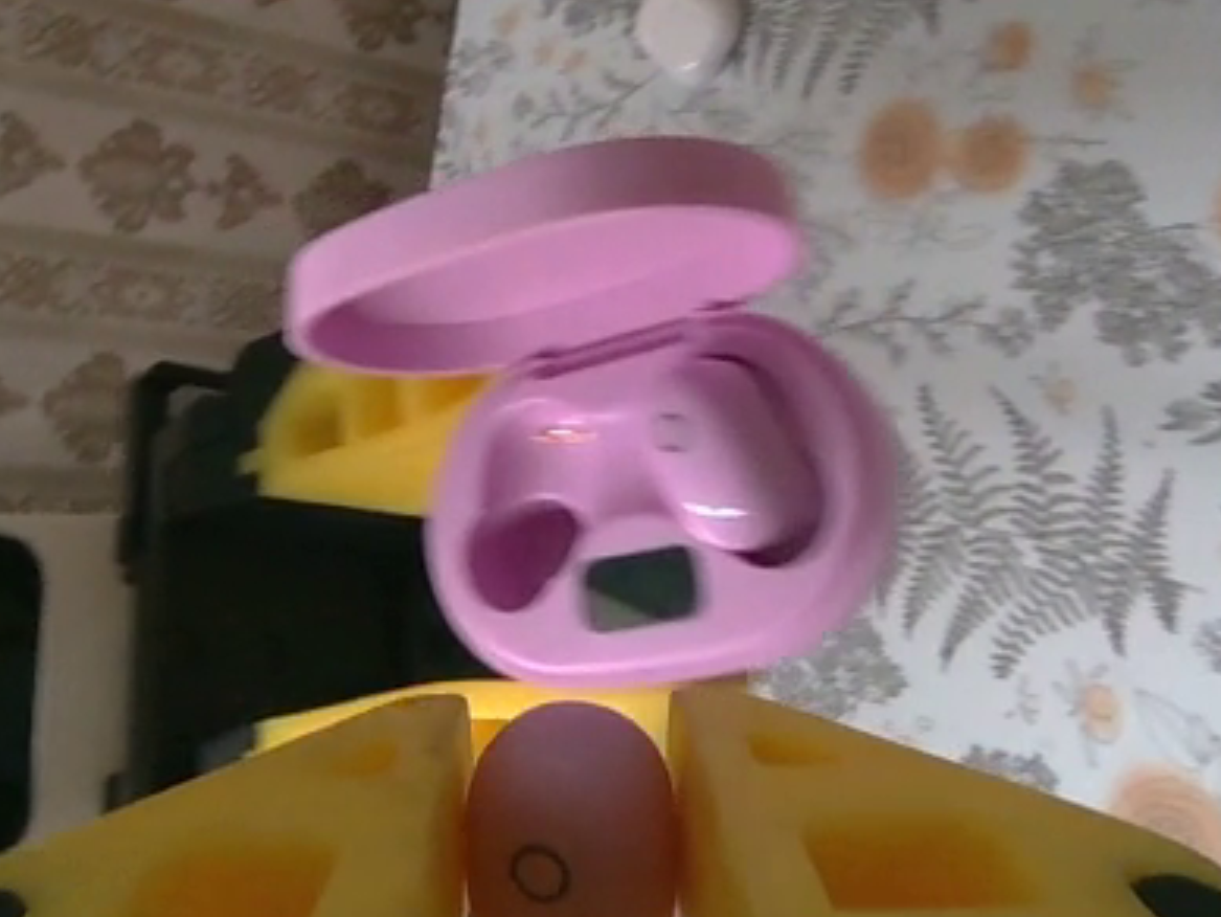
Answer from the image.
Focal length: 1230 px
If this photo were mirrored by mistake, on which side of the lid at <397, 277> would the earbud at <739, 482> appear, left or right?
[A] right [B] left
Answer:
B
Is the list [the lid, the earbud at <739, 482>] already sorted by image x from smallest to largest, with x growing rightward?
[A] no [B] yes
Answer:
B
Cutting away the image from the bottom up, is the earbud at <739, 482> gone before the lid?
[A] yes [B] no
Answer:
A
